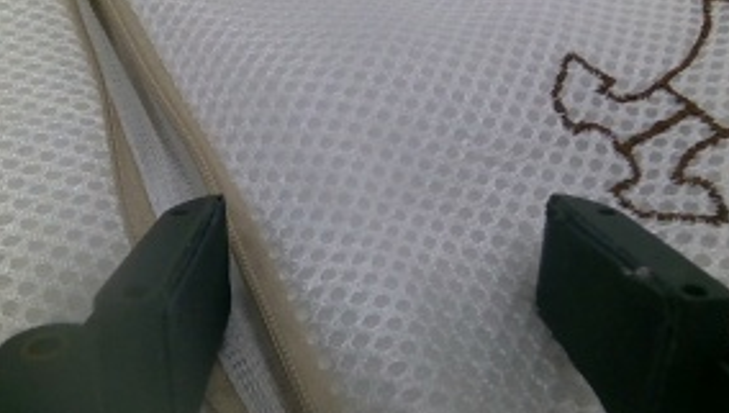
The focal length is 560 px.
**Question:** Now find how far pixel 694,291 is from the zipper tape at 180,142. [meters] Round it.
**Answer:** Approximately 0.09 meters

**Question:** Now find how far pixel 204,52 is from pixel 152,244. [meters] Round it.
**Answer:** Approximately 0.05 meters

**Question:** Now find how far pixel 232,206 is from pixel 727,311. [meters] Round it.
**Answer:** Approximately 0.07 meters

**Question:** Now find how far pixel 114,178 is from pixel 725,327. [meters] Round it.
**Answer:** Approximately 0.09 meters

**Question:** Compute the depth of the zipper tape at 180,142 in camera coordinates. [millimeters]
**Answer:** Approximately 104 millimeters

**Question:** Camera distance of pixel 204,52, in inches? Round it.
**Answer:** Approximately 5 inches

